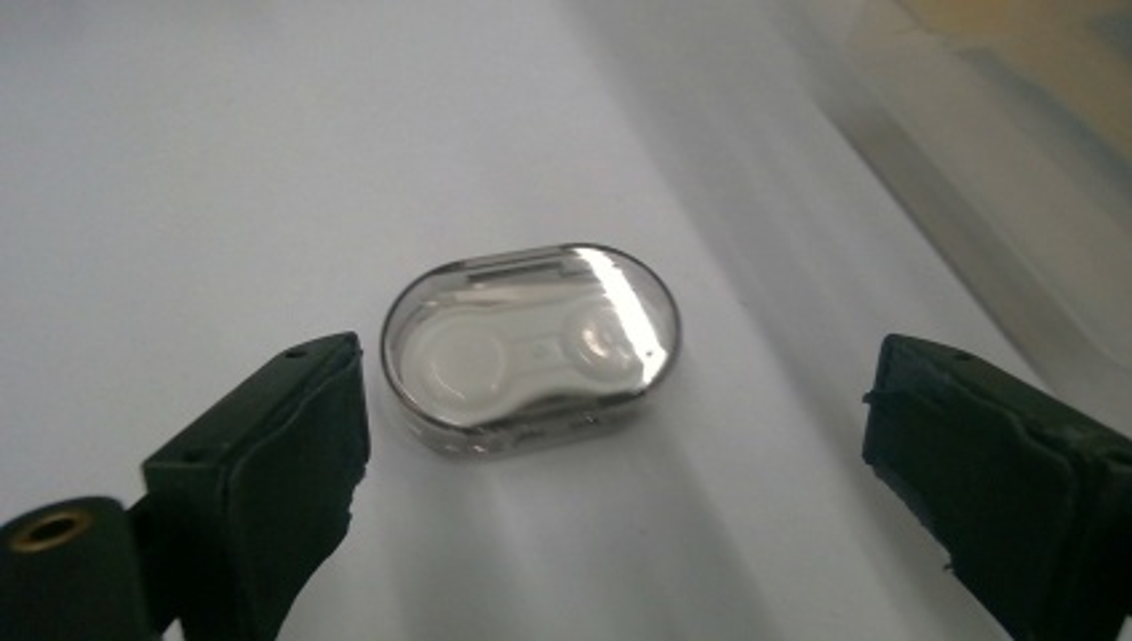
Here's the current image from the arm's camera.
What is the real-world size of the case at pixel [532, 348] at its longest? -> 6.9 centimetres.
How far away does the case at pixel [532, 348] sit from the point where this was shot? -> 13.6 centimetres.
